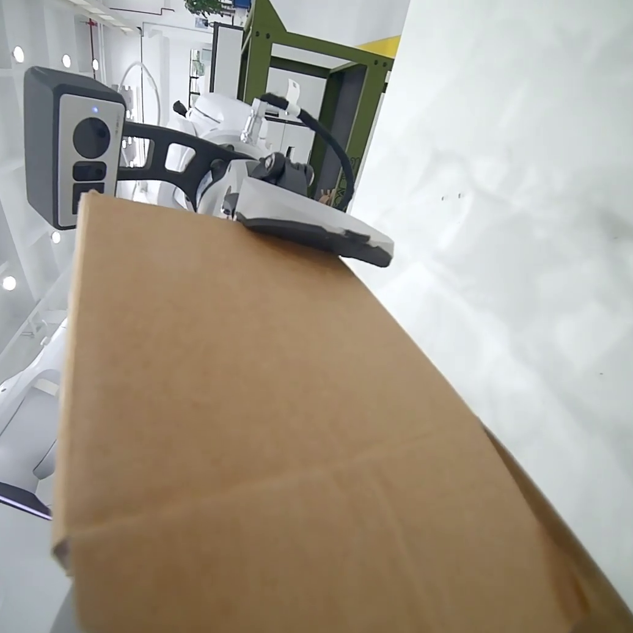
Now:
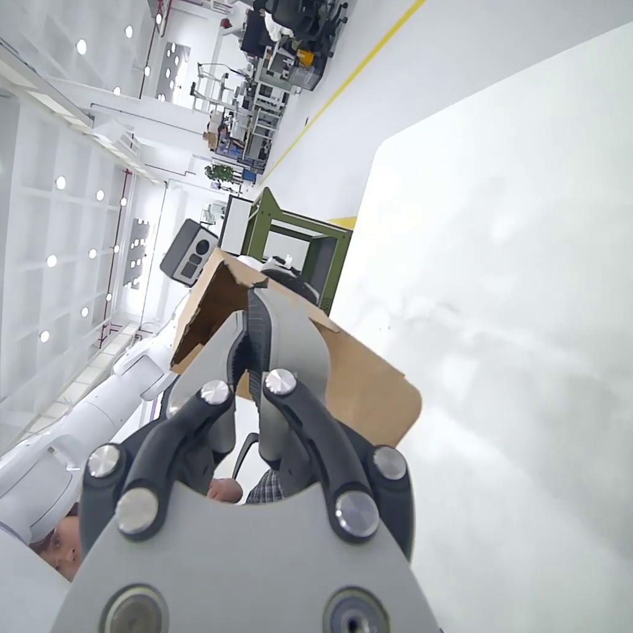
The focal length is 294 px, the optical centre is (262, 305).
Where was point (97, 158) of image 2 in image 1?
[52, 12]
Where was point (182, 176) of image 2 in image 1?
[158, 17]
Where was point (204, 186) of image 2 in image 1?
[188, 26]
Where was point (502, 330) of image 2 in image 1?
out of view
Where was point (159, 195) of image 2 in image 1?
[135, 48]
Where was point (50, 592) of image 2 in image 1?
[49, 560]
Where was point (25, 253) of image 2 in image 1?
[7, 149]
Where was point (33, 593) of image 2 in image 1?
[27, 569]
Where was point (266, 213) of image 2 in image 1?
[263, 34]
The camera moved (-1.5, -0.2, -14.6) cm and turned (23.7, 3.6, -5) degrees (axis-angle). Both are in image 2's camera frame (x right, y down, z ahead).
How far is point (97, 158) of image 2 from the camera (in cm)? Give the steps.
Same point in image 1: (52, 12)
Lens distortion: too large to triangulate
Depth by eye ≈ 514.9 cm
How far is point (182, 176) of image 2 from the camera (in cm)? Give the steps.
Same point in image 1: (158, 17)
Lens distortion: too large to triangulate
Depth by eye ≈ 576.5 cm
